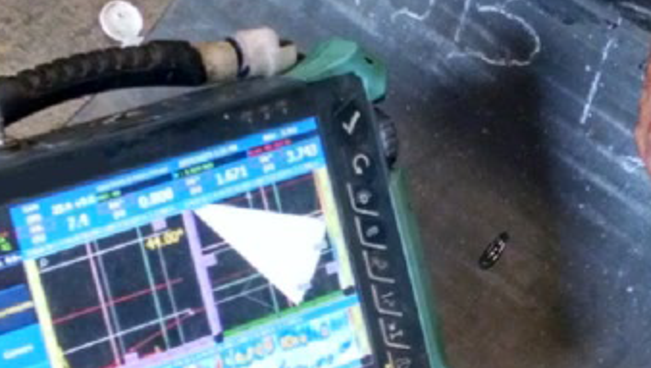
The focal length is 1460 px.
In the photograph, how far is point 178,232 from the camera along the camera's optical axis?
3.24ft

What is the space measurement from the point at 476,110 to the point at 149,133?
1.25 feet

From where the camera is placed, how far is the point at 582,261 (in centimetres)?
122

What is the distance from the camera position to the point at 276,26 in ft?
4.35

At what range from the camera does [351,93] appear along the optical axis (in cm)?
103

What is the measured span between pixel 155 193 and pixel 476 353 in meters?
0.36

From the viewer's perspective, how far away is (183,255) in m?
0.99

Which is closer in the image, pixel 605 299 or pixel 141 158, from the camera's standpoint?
pixel 141 158

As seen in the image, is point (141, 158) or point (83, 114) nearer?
point (141, 158)

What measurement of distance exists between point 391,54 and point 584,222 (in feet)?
0.75

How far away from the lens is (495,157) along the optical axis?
4.13 feet

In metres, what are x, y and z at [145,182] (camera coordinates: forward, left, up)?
(0.98, 0.12, 0.00)

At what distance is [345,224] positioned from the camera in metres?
1.03

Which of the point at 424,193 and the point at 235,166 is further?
the point at 424,193

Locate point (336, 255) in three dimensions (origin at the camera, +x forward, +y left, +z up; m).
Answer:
(1.03, -0.01, -0.05)

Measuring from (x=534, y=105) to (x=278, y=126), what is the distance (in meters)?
0.32

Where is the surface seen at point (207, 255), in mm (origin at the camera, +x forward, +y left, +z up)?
(999, 81, -49)

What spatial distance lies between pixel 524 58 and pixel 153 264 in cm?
41

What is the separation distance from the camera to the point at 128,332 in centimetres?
98

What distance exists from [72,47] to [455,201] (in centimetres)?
79

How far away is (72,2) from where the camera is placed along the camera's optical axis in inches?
75.3
